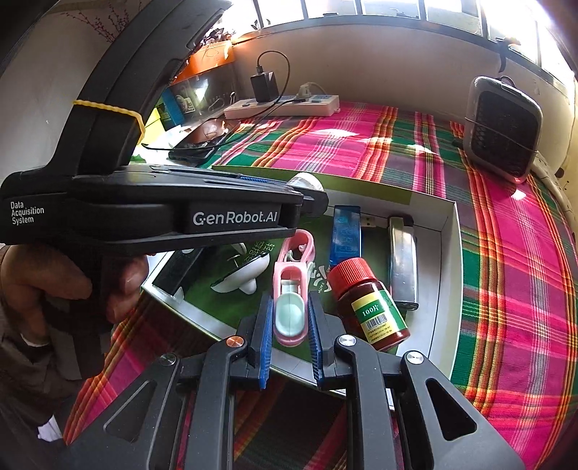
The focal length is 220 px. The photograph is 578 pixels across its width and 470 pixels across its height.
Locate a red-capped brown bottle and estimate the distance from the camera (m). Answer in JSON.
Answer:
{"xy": [369, 300], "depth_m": 0.108}

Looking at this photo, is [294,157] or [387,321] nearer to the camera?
[387,321]

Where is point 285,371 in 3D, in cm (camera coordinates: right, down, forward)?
(-0.1, 7.8, 12.0)

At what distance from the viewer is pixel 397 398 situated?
0.06m

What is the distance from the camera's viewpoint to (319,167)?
24.8 centimetres

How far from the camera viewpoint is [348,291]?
0.386ft

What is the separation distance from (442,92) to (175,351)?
0.59 metres

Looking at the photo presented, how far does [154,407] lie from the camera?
0.133ft

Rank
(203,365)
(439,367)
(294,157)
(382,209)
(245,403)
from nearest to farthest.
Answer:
(203,365) < (439,367) < (245,403) < (382,209) < (294,157)

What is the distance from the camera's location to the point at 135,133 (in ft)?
0.16

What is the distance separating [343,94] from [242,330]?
1.811 ft

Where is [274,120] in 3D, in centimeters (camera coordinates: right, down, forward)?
(-2.6, -23.5, 38.5)

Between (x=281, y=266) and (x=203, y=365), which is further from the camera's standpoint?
(x=281, y=266)

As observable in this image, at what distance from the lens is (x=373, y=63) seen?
342 millimetres

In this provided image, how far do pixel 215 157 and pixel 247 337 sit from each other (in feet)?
1.02

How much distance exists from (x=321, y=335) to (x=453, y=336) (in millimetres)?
76

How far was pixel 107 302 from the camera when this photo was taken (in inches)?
2.90

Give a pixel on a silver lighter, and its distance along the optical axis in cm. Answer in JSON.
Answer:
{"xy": [403, 264], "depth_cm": 13.9}

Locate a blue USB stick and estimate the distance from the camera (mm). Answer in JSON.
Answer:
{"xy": [346, 235], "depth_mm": 157}

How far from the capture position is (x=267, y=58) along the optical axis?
455 millimetres
